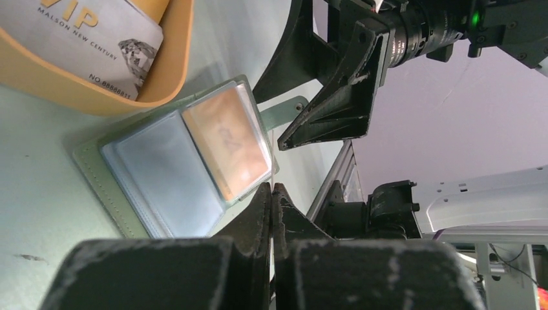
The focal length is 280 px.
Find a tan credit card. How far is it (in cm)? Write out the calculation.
Pixel: (221, 129)
Opposite edges: (206, 99), (251, 185)
Size in the image = √((251 − 206)² + (185 − 99)²) = 97 px
True size ≈ 8.7 cm
Distance = focal length × true size ÷ size in the image = 280 × 8.7 ÷ 97 = 25.1 cm
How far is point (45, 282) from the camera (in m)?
0.132
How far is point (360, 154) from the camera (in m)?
0.757
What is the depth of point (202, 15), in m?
0.263
